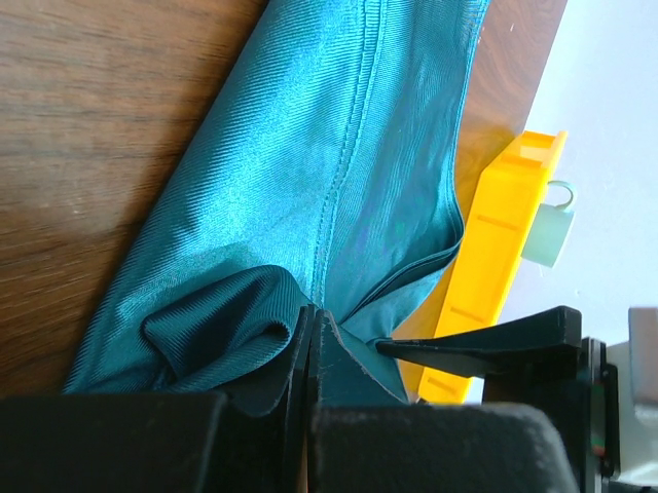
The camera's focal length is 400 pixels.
Query: closer one? the spot at pixel <249, 98> / the spot at pixel <351, 316>
Result: the spot at pixel <249, 98>
Query: closer one? the spot at pixel <519, 220> / the spot at pixel <238, 137>
Result: the spot at pixel <238, 137>
Query: closer one? the spot at pixel <563, 339> / the spot at pixel <288, 168>
Result: the spot at pixel <288, 168>
Query: i need the depth for the spot at pixel <419, 20>
Report lengths in inches.
Result: approx. 6.2 in
Query: I need the actual distance from the spot at pixel <563, 339> to the spot at pixel <238, 137>, not the on-screen one. Report lengths in inches.
Result: approx. 7.0 in
